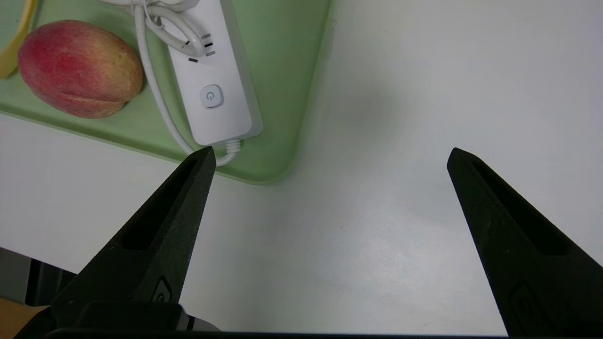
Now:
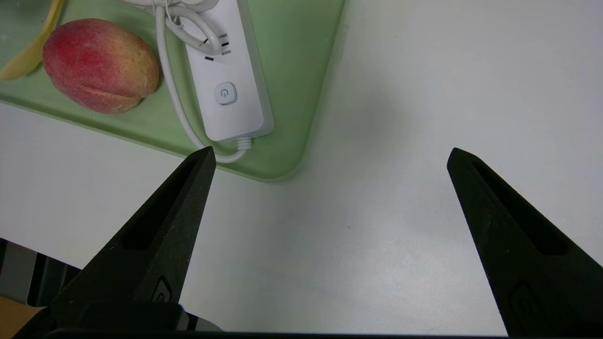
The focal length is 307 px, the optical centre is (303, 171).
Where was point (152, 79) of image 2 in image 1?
[136, 82]
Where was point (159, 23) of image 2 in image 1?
[139, 23]
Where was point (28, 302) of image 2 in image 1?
[26, 302]
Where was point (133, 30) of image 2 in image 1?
[113, 30]
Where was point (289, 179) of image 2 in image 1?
[281, 179]
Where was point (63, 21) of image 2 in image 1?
[38, 23]
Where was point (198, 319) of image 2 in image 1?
[195, 319]
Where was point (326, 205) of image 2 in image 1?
[319, 205]
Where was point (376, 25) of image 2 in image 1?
[365, 19]
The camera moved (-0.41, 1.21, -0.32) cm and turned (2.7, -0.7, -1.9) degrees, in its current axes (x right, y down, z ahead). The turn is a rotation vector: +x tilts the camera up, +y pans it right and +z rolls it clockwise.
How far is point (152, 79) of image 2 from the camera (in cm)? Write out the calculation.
In image 1: (136, 82)
Lens distortion: small
Without the rotation = (136, 82) rotated by (-2.7, 0.7, 1.9) degrees = (146, 93)
Parallax in y = 93 - 79 = 14 px
Pixels from centre = 93 - 171 = -78 px
Depth = (focal length × move down - pixels from centre × move ahead) / parallax = (307 × 1.21 - (-78) × (-0.32)) / 14 = (371.47 - 24.96) / 14 = 346.51 / 14 = 24.8 cm
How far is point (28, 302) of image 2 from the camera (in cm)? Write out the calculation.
In image 1: (26, 302)
Lens distortion: small
Without the rotation = (26, 302) rotated by (-2.7, 0.7, 1.9) degrees = (23, 309)
Parallax in y = 309 - 302 = 7 px, too small to triangulate
Estimated depth ≈ 45.0 cm
